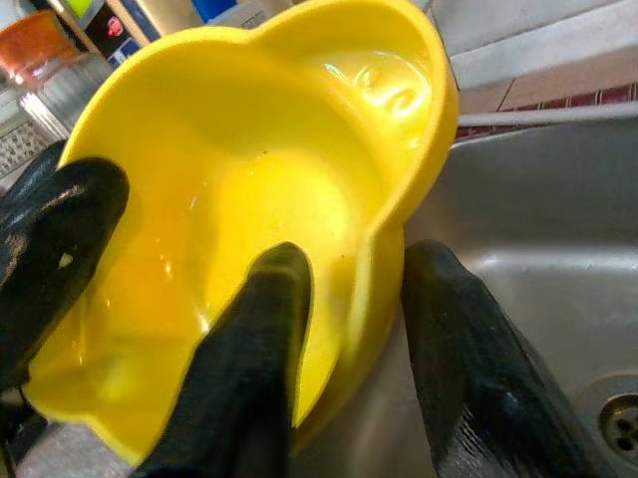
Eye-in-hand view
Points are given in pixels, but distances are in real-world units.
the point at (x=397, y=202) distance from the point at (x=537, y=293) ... 35.5 cm
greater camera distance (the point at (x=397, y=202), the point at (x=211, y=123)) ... The point at (x=211, y=123)
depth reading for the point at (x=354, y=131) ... 9.9 cm
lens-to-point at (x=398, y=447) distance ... 33.4 cm
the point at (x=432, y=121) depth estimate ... 6.6 cm
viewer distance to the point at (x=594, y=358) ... 30.6 cm
